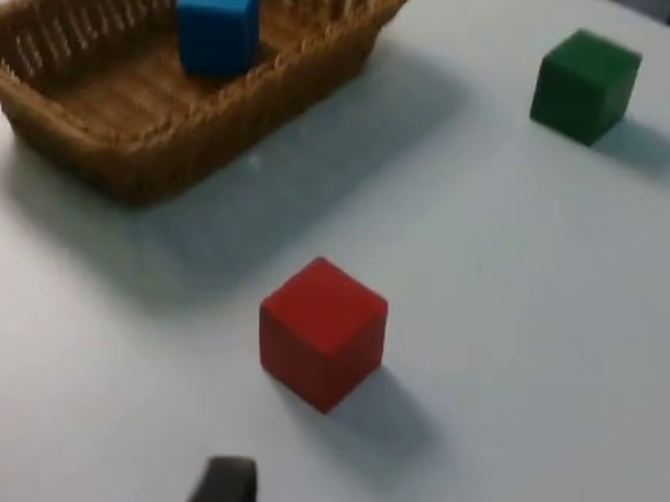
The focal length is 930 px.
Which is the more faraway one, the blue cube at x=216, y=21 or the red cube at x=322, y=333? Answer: the blue cube
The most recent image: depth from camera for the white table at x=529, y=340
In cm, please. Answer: 54.1 cm
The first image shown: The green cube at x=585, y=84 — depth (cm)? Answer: 64.3 cm
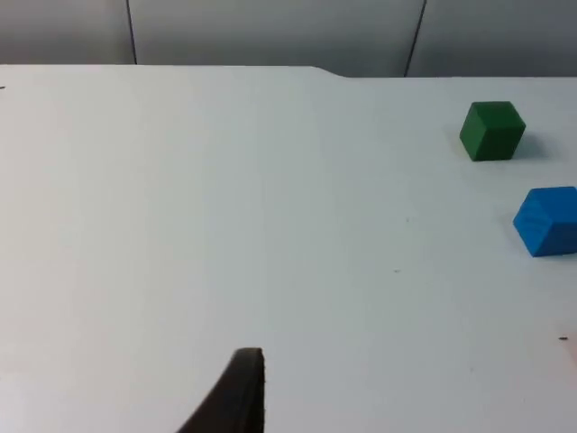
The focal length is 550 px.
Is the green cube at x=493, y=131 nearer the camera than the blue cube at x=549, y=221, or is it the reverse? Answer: the blue cube
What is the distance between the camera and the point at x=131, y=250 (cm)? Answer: 53.9 cm
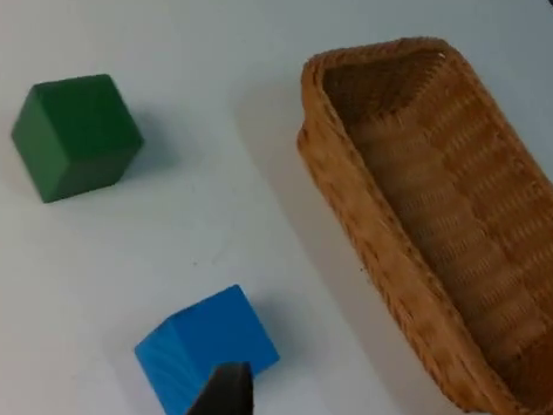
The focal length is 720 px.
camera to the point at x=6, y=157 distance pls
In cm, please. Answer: 42.7 cm
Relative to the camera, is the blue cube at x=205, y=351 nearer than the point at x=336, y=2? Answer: yes
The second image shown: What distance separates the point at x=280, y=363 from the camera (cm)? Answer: 46.8 cm
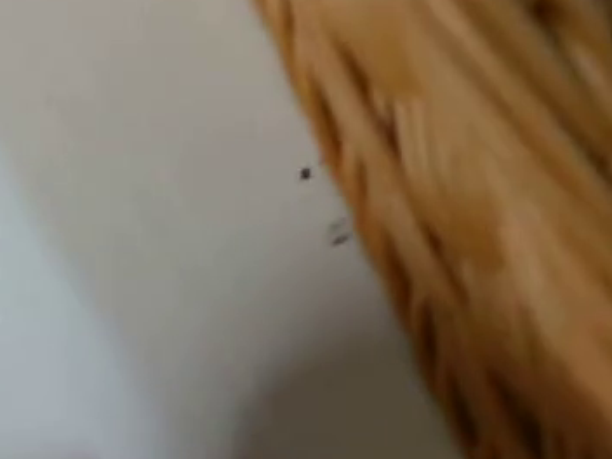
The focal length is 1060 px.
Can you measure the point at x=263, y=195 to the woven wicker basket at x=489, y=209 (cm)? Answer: 4.6 cm
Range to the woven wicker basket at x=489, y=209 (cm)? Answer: 11.3 cm
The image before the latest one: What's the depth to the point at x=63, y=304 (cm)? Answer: 39.9 cm
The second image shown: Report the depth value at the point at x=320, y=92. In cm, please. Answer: 74.5 cm
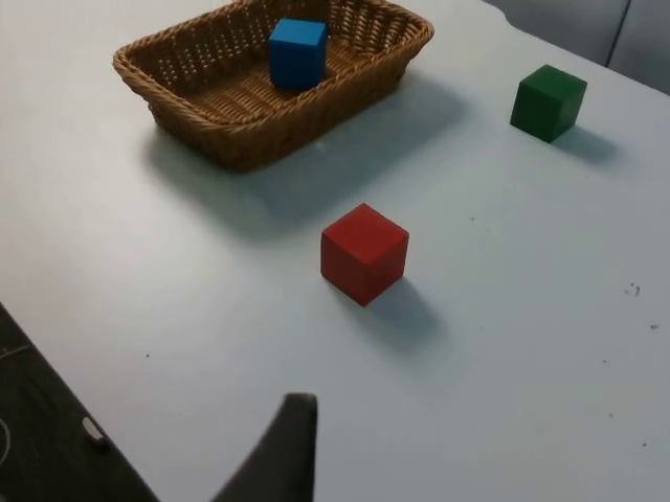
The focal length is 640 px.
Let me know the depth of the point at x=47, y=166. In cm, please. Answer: 60.8 cm
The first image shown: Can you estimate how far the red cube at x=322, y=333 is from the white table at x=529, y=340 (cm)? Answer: 13.7 cm
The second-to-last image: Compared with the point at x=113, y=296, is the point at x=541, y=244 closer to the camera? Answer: yes
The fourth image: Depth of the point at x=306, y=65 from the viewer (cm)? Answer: 13.7 cm
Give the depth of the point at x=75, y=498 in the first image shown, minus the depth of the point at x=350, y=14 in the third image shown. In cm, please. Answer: -23.0 cm
